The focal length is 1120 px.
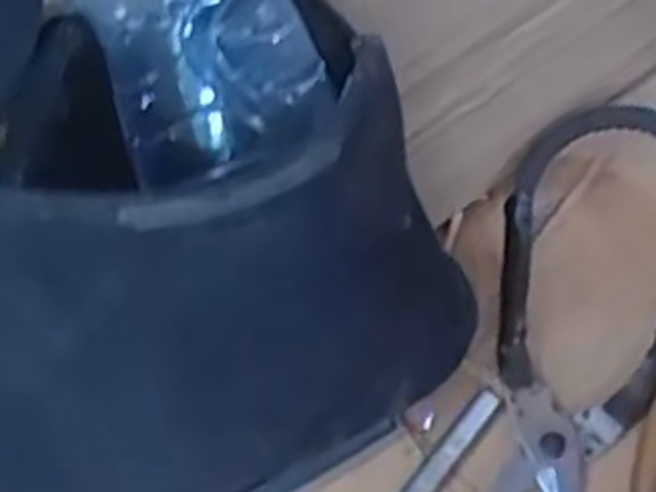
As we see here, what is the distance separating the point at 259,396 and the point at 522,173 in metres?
0.216

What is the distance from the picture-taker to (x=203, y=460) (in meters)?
0.407

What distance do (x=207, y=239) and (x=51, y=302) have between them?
0.191ft

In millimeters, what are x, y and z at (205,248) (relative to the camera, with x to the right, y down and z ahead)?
(-38, 1, 344)

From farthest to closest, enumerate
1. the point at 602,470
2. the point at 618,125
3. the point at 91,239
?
the point at 618,125, the point at 602,470, the point at 91,239

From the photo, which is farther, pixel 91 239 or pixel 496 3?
pixel 496 3

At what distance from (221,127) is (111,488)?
0.145 meters

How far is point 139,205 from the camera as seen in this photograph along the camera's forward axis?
0.336m

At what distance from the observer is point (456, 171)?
54.8 cm

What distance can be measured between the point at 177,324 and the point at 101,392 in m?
0.042

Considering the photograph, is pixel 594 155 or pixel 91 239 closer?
pixel 91 239

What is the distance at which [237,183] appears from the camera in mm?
348

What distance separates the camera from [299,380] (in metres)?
0.403

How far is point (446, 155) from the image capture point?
0.540m

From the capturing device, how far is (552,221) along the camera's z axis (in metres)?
0.574

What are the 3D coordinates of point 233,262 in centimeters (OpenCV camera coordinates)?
(-3.0, 0.5, 35.2)

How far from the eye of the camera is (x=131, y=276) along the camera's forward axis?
0.347 metres

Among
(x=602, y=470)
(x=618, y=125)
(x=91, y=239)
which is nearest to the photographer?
(x=91, y=239)

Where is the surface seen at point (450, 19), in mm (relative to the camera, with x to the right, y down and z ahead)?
(53, -100, 504)

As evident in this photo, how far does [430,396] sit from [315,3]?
18.0 centimetres

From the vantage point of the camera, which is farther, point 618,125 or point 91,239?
point 618,125

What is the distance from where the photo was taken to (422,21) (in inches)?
19.37

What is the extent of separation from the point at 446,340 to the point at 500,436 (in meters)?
0.050
